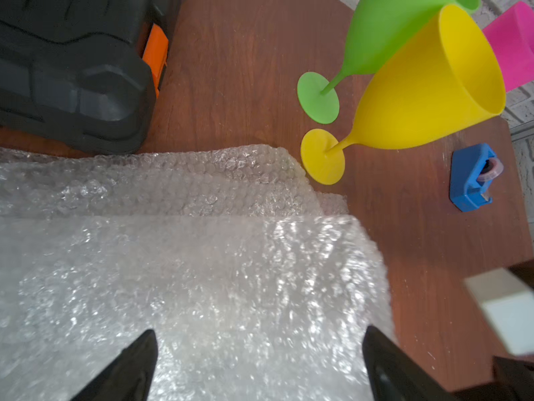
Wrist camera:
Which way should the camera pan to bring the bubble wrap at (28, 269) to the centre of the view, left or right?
Left.
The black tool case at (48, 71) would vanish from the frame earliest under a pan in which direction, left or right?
Right.
